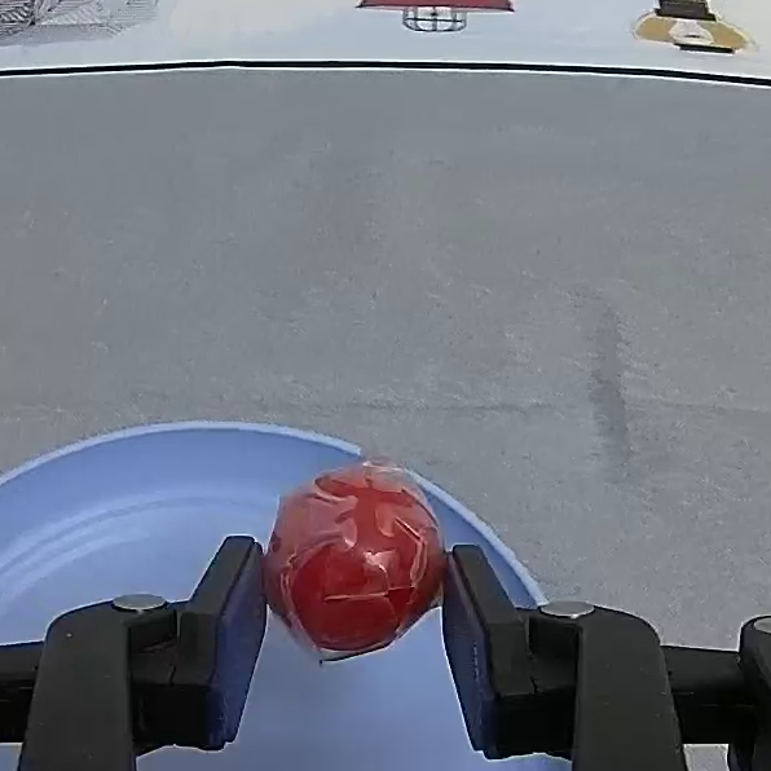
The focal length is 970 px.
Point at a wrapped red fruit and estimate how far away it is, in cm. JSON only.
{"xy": [355, 565], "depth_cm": 13.0}
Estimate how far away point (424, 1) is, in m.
0.500
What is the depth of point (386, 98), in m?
0.444
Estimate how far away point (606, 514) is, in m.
0.287
